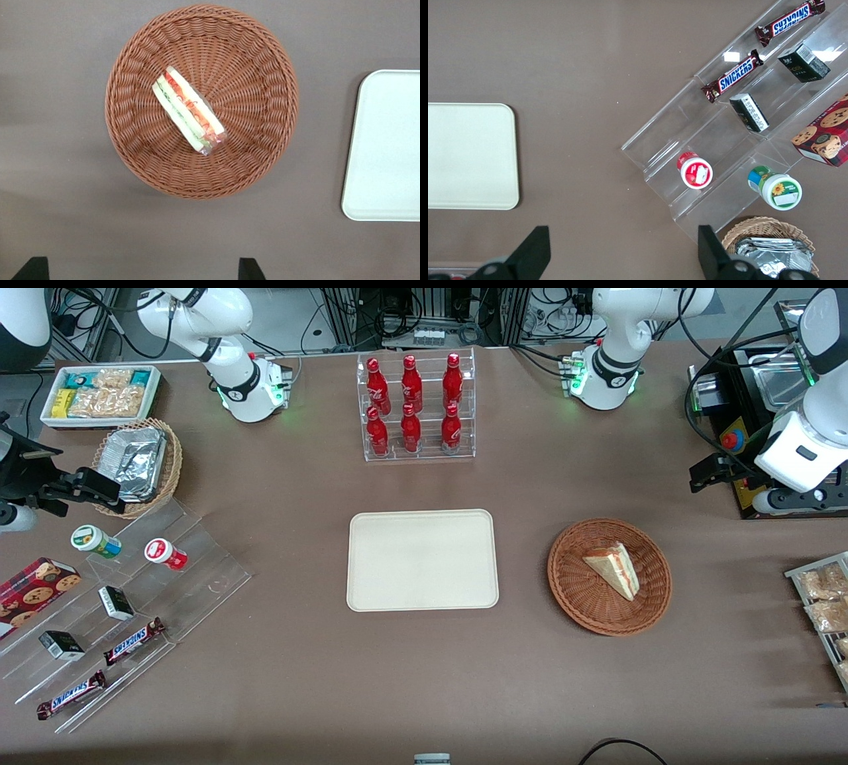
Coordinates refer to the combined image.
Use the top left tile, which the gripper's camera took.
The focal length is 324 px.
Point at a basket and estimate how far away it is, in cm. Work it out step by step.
Location: (255, 97)
Endpoints: (158, 189), (245, 15)
Span in the image = √((245 − 158)² + (189 − 15)²) = 195 px
Actual span ≈ 29.2 cm
Depth = focal length × actual span ÷ span in the image = 324 × 29.2 ÷ 195 = 48.5 cm
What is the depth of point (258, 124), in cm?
53.9
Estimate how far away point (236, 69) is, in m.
0.52
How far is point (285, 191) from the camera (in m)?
0.58
